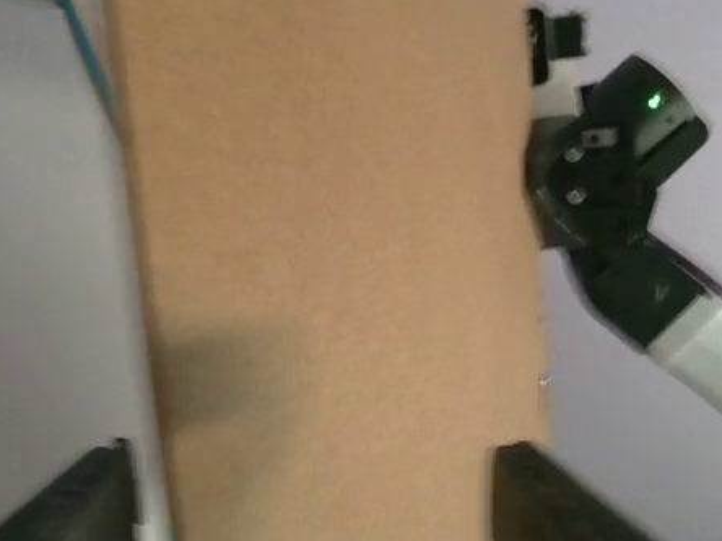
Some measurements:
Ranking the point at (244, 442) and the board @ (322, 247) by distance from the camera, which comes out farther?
The board @ (322, 247)
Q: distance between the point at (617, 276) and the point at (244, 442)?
Around 14.5 inches
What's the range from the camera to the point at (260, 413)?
Around 4.6 inches
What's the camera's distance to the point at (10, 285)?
Around 14.8 inches
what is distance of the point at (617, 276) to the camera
Around 17.2 inches
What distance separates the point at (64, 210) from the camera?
Around 17.7 inches
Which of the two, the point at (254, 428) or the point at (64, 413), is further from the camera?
The point at (64, 413)
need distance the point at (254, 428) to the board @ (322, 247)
Around 1.6 inches
